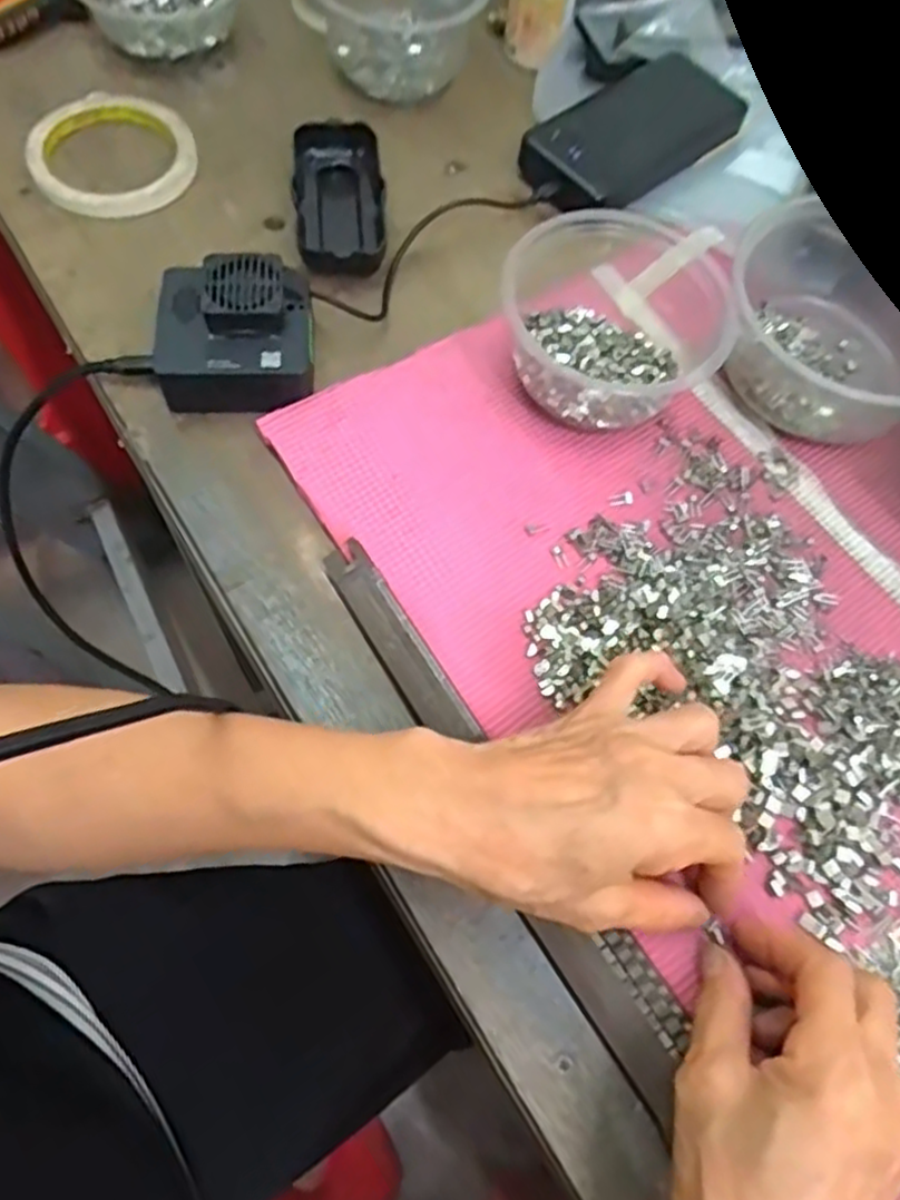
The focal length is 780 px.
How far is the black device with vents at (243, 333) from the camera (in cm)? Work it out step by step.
Edge pixels: (155, 333), (313, 333)
Actual span ~ 8.3 cm
Span in pixels = 313 - 155 = 158 px
Distance from the camera = focal length * actual span / span in pixels = 780 * 8.3 / 158 = 41.0 cm
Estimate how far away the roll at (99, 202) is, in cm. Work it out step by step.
Edge pixels: (24, 158), (198, 158)
Actual span ~ 10.6 cm
Span in pixels = 198 - 24 = 174 px
Distance from the camera = focal length * actual span / span in pixels = 780 * 10.6 / 174 = 47.5 cm
